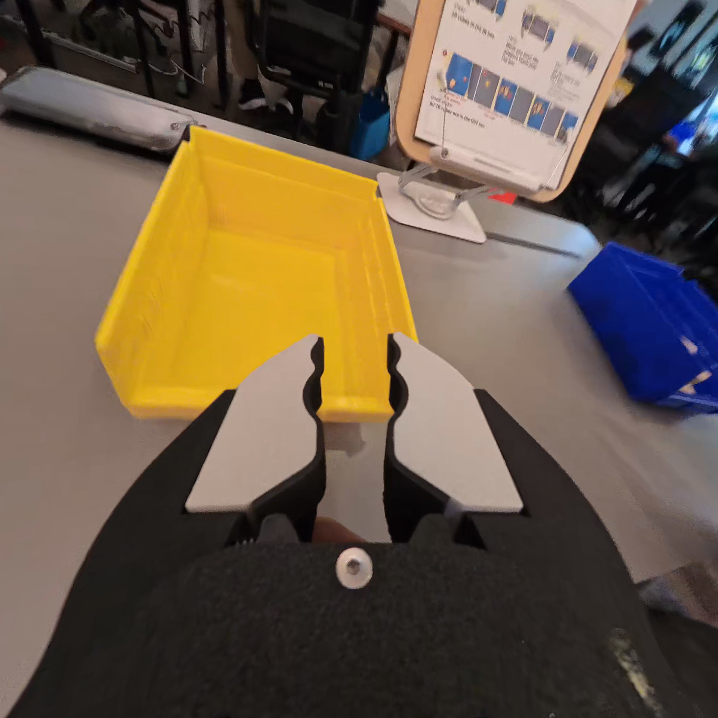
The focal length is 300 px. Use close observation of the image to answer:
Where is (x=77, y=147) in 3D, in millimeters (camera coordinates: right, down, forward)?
(-358, -269, 383)

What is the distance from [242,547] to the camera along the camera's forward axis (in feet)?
0.170

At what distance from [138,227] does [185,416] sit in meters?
0.258

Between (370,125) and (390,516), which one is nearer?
(390,516)

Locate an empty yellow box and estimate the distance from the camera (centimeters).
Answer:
(248, 295), 34.6 centimeters

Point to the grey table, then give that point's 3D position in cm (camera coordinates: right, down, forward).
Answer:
(485, 349), at (18.4, -1.3, 43.5)

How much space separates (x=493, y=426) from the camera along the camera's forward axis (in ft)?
0.265

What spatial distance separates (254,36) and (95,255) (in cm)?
167.0

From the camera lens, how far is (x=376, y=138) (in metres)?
2.050

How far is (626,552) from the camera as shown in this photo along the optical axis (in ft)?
1.080

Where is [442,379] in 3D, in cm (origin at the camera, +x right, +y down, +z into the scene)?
(2.7, 0.7, 9.8)

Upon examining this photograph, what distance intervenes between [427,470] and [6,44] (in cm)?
285.3

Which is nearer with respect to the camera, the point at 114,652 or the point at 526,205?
the point at 114,652

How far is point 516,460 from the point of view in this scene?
0.071 metres

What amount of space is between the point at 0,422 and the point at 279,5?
1.779 meters

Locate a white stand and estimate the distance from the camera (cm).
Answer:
(431, 206), 59.9 cm

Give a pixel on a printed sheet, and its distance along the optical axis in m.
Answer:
(505,77), 0.419 m

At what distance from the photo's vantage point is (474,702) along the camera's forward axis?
0.037 meters

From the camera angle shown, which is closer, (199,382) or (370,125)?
(199,382)

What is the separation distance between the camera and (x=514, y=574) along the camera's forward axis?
0.048 m

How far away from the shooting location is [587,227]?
2959mm

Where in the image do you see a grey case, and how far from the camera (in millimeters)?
[85, 105], 387 millimeters
